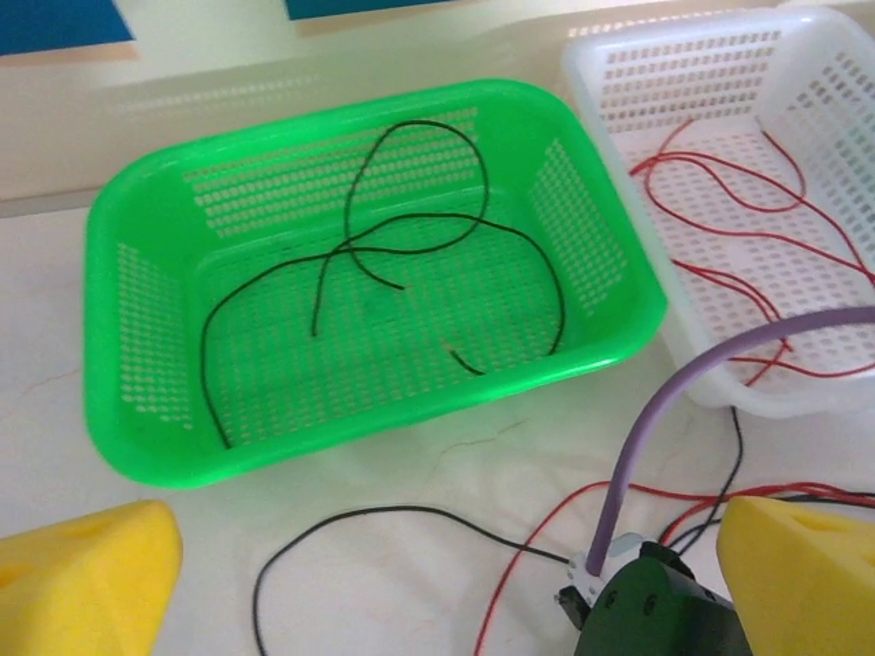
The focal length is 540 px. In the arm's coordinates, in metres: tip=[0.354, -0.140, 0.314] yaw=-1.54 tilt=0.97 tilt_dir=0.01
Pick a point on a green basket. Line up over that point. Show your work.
Green basket: at (123, 340)
Spot straight below the gripper: (441, 607)
Gap right in the picture ≈ -0.207 m
Gap up in the picture ≈ 0.154 m
Picture right, in the arm's axes = (cos(yaw), sin(yaw)) = (cos(-1.54), sin(-1.54)) = (0.031, -1.000)
Picture up, in the arm's axes = (-sin(yaw), cos(yaw)) = (1.000, 0.031)
Move = gap right · picture right + gap up · picture up = -0.207 · (0.031, -1.000) + 0.154 · (1.000, 0.031) = (0.148, 0.212) m
Goal = tip + move = (0.354, -0.140) + (0.148, 0.212) = (0.502, 0.072) m
Distance to move = √(0.148² + 0.212²) = 0.259 m
Lined up before moving (within 0.02 m)? 0.259 ≥ 0.02, so no
